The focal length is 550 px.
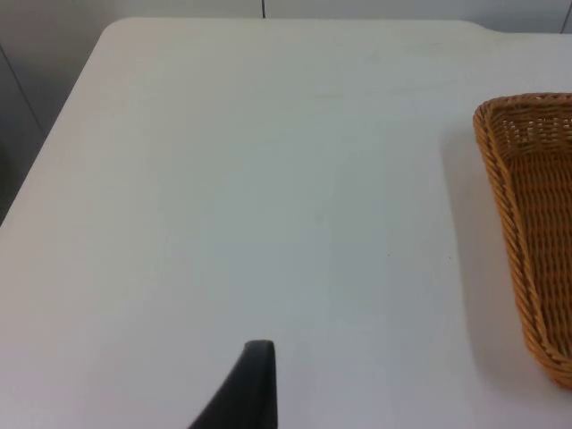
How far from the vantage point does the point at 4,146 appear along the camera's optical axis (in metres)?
0.978

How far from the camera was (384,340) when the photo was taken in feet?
1.444

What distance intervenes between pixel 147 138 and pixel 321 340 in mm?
313

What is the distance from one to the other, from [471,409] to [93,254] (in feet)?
1.130

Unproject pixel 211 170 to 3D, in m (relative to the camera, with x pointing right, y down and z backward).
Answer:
(-0.082, -0.057, -0.576)

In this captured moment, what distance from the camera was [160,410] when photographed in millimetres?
406

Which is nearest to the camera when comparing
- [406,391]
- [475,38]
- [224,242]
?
[406,391]

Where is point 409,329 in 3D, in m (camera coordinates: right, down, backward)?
(0.098, 0.085, -0.446)

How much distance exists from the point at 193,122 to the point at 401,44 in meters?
0.303

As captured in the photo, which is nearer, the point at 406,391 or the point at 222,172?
the point at 406,391

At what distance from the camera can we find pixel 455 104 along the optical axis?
2.107ft

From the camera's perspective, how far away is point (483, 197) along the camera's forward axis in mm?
542

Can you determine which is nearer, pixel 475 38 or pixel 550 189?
pixel 550 189

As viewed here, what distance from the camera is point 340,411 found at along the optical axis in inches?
15.85

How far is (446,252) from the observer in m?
0.497

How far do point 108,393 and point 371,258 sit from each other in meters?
0.244

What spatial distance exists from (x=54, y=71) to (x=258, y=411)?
33.77 inches

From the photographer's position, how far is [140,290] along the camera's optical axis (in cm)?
47.6

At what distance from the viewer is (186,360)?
432mm

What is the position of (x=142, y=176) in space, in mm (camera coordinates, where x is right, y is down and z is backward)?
(-152, -50, -570)

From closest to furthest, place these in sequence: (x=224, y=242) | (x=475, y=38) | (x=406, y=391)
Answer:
(x=406, y=391) < (x=224, y=242) < (x=475, y=38)

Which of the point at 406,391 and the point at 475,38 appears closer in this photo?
the point at 406,391

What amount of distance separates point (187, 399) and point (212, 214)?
0.616ft
